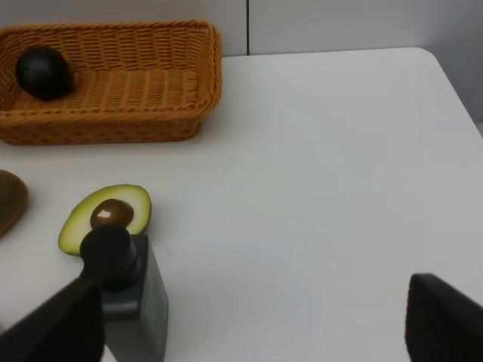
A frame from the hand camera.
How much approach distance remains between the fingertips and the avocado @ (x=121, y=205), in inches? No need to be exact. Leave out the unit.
11
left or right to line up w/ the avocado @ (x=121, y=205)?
left
